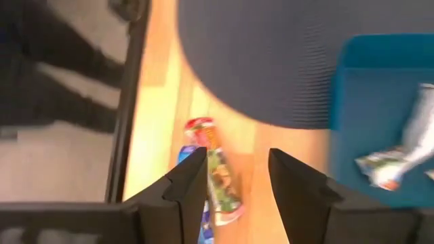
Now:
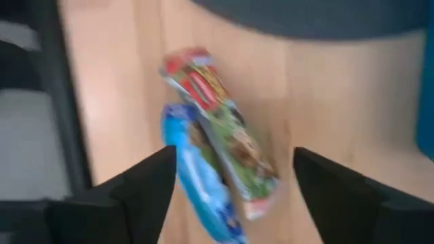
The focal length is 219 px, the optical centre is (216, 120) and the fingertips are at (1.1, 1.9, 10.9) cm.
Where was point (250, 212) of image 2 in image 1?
[218, 220]
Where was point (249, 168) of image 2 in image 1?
[222, 190]
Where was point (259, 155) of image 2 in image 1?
[229, 183]
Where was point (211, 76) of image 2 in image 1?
[212, 133]
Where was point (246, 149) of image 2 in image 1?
[222, 178]
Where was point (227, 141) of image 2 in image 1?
[212, 171]
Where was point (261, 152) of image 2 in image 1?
[231, 182]
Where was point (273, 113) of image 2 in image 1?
[244, 162]
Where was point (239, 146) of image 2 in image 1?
[218, 176]
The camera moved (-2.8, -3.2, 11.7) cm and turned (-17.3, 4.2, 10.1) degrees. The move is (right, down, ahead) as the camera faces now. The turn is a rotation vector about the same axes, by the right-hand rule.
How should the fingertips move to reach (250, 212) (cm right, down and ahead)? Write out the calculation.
In image 1: (218, 220)
Lens distortion: small
Without the rotation = (218, 220) rotated by (17.3, -4.2, -10.1) degrees = (213, 148)
Parallax in y = 148 - 212 = -64 px
Pixels from centre = 148 - 120 = 28 px
Depth = (focal length * move down - pixels from centre * move ahead) / parallax = (219 * (-3.2) - 28 * 11.7) / (-64) = (-700.8 - 327.6) / (-64) = -1028.4 / (-64) = 16.1 cm
Right of the camera = (x - centre x) * depth / focal length = (250 - 216) * 16.1 / 219 = 2.5 cm
Down from the camera = (y - centre y) * depth / focal length = (212 - 120) * 16.1 / 219 = 6.8 cm
From the fingertips = (right, down, depth) - fingertips = (2.5, 6.8, 16.1) - (1.1, 1.9, 10.9) = (1.4, 4.9, 5.2) cm
Would the fingertips close on that exact spot? no
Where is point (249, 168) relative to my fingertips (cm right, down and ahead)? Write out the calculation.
In image 1: (222, 190)
Lens distortion: small
Without the rotation = (222, 190) rotated by (17.3, -4.2, -10.1) degrees = (212, 121)
Parallax in y = 121 - 168 = -47 px
Pixels from centre = 121 - 120 = 1 px
Depth = (focal length * move down - pixels from centre * move ahead) / parallax = (219 * (-3.2) - 1 * 11.7) / (-47) = (-700.8 - 11.7) / (-47) = -712.5 / (-47) = 15.2 cm
Right of the camera = (x - centre x) * depth / focal length = (249 - 216) * 15.2 / 219 = 2.3 cm
Down from the camera = (y - centre y) * depth / focal length = (168 - 120) * 15.2 / 219 = 3.3 cm
From the fingertips = (right, down, depth) - fingertips = (2.3, 3.3, 15.2) - (1.1, 1.9, 10.9) = (1.2, 1.4, 4.3) cm
Would the fingertips close on that exact spot? no
